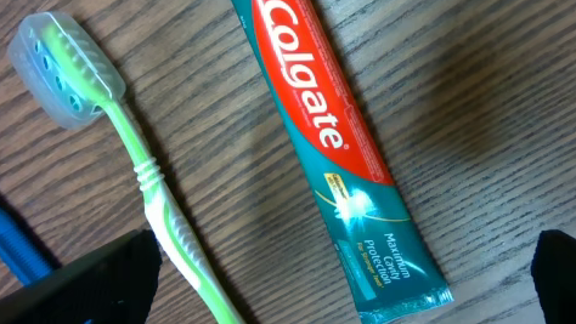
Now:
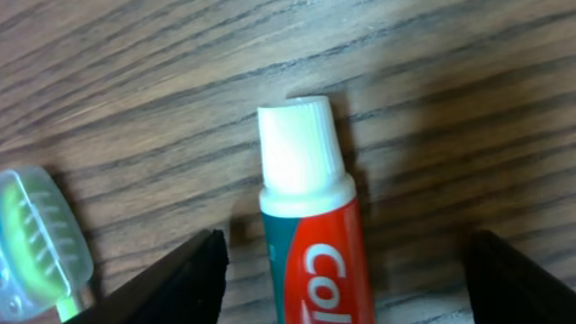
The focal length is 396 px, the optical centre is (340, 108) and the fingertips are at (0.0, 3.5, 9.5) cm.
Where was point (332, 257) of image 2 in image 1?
[284, 9]
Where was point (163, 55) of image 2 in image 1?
out of view
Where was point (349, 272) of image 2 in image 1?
[300, 19]
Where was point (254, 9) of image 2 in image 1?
out of view
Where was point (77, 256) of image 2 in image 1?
[111, 76]
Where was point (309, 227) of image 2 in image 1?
out of view
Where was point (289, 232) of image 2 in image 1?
out of view
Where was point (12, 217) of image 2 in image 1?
[56, 44]
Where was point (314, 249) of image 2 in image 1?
[269, 4]
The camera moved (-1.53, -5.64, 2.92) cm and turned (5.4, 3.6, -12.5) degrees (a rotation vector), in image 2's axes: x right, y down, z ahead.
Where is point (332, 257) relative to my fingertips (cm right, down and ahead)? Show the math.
Match in image 1: (284, 9)
Lens distortion: small
Corrected for the turn = (284, 9) rotated by (-5.4, -3.6, 12.5) degrees = (279, 35)
Disparity in y = 35 - 257 = -222 px
Pixels from centre = 35 - 108 = -73 px
Depth = (focal length × move down - pixels from centre × move ahead) / disparity = (396 × (-5.64) - (-73) × 2.92) / (-222) = (-2233.44 - (-213.16)) / (-222) = -2020.28 / (-222) = 9.1 cm
Right of the camera = (x - centre x) × depth / focal length = (332 - 340) × 9.1 / 396 = -0.2 cm
Down from the camera = (y - centre y) × depth / focal length = (257 - 108) × 9.1 / 396 = 3.4 cm
Offset = (right, down, depth) - fingertips = (-0.2, 3.4, 9.1) - (0.0, 3.5, 9.5) = (-0.2, -0.1, -0.4) cm
Between the fingers? yes
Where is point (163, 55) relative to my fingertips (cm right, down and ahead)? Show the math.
Match in image 1: out of view, so can't triangulate
Depth ≈ 10.1 cm
Right of the camera = (x - centre x) × depth / focal length = (163 - 340) × 10.1 / 396 = -4.5 cm
Down from the camera = (y - centre y) × depth / focal length = (55 - 108) × 10.1 / 396 = -1.4 cm
Offset = (right, down, depth) - fingertips = (-4.5, -1.4, 10.1) - (0.0, 3.5, 9.5) = (-4.5, -4.9, 0.6) cm
Between the fingers? no
